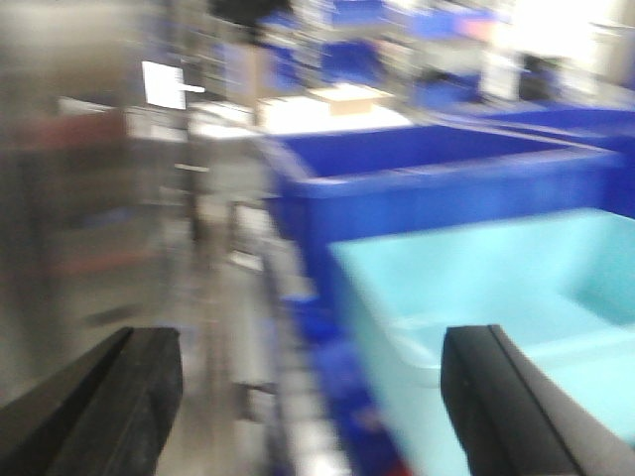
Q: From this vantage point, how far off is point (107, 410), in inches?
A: 3 in
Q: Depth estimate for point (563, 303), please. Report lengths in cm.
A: 56 cm
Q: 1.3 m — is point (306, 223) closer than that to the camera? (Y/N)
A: Y
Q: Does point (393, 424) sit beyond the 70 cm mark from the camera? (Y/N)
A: N
